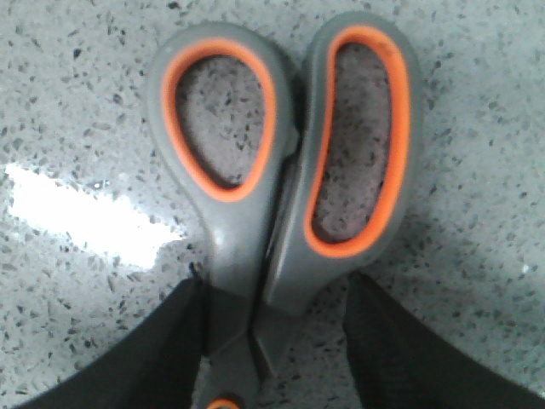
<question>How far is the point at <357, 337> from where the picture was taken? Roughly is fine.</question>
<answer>11 centimeters</answer>
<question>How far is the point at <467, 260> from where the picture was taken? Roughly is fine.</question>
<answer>13 centimeters</answer>
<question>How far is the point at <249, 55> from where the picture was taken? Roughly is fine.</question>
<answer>11 centimeters</answer>
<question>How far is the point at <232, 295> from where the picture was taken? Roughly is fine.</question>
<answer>11 centimeters</answer>
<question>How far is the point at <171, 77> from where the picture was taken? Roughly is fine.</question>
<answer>11 centimeters</answer>
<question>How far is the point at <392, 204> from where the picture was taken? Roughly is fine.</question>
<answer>12 centimeters</answer>
